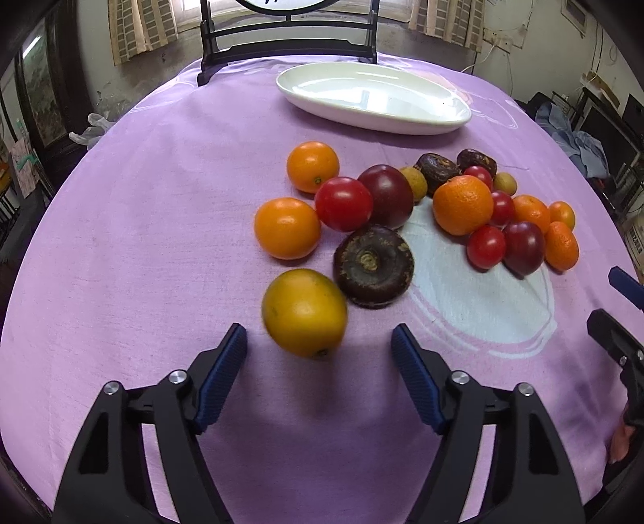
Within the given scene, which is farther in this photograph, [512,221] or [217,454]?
[512,221]

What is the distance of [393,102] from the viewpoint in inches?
10.57

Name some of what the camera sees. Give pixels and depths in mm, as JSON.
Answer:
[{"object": "yellow-orange fruit", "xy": [304, 312], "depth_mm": 93}]

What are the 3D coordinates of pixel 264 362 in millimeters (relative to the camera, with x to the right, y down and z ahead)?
(-27, 47, 113)

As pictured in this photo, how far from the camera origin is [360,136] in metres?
0.218

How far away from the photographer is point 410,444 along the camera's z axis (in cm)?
9.1

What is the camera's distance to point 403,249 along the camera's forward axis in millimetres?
119

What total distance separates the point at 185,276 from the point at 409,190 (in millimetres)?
148

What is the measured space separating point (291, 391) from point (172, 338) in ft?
0.233

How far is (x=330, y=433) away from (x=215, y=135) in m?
0.270

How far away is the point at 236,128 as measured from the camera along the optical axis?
22.5 cm

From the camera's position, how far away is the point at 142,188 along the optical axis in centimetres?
17.7

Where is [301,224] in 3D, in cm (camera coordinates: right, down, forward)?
(-0.9, -2.1, 12.5)

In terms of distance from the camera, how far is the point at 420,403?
0.241ft

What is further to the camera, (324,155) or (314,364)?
(324,155)

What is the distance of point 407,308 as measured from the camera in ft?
0.423

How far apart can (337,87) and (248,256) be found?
0.293 metres

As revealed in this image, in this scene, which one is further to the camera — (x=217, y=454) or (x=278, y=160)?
(x=278, y=160)
